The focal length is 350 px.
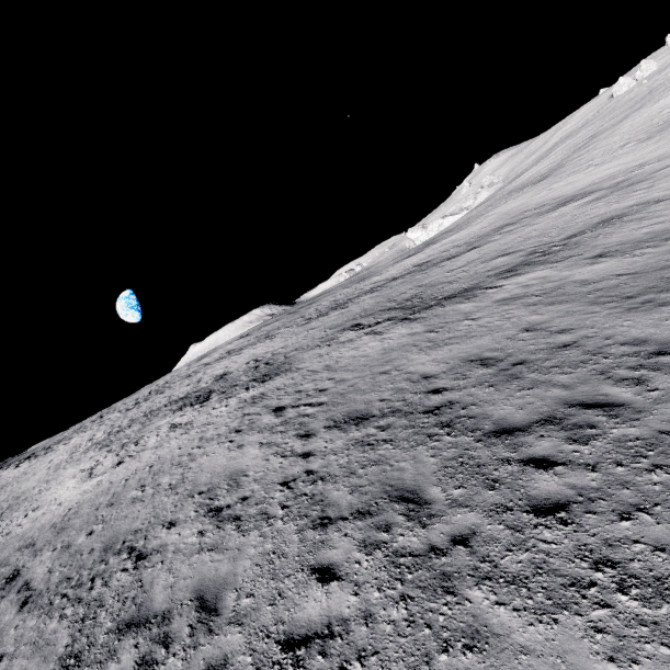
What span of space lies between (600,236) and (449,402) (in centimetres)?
1564

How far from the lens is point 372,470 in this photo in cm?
787

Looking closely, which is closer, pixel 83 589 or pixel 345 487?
pixel 345 487

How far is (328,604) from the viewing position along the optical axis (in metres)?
5.26

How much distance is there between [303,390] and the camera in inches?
608

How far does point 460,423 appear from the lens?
818cm

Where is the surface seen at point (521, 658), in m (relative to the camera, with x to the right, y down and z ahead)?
(1.98, 3.45, 3.73)

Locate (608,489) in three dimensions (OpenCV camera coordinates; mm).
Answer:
(3977, 2262, 5144)

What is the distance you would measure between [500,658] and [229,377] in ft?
85.2

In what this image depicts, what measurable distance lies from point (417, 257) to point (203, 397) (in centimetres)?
3277

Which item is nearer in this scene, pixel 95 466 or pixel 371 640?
pixel 371 640

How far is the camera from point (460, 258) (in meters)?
30.2

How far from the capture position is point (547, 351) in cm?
968

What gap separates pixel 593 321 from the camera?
10.2m

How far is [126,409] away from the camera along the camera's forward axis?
150 ft

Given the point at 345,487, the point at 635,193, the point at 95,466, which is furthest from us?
the point at 635,193

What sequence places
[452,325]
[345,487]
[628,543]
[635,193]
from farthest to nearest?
[635,193]
[452,325]
[345,487]
[628,543]

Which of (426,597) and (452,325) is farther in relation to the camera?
(452,325)

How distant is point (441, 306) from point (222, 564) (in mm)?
15410

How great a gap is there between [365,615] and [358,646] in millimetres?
382

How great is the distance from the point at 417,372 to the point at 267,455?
5.64m

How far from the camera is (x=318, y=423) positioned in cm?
1146

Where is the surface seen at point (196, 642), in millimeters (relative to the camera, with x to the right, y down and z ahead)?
(-2252, 5001, 5635)
